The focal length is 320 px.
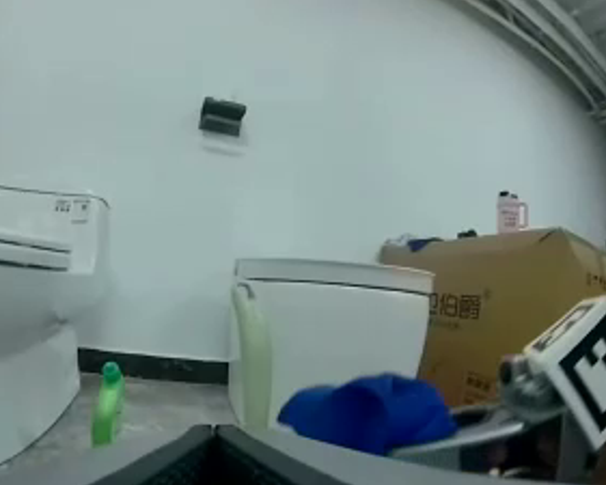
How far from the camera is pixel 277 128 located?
1.380m

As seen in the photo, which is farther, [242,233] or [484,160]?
[484,160]

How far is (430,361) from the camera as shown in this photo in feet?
3.831

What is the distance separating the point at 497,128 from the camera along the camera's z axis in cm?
204.4

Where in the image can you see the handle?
(251, 354)

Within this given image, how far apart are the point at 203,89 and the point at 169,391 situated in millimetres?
1206

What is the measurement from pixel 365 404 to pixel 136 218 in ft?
3.721

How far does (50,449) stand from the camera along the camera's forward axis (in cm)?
46.8

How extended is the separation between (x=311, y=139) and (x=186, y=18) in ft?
2.578

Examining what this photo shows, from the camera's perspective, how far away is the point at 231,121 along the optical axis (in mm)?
1255

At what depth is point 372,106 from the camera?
1.605 metres

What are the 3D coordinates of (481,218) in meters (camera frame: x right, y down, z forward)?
(1.039, -0.145, 1.879)

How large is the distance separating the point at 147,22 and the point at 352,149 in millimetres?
1079

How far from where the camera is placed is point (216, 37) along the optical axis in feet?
4.277

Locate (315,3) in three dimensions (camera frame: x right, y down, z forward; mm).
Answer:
(124, -1246, 1550)

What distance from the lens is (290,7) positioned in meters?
1.481

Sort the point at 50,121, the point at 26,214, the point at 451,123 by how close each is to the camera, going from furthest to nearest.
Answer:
the point at 451,123, the point at 50,121, the point at 26,214

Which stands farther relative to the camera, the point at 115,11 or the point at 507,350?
the point at 115,11
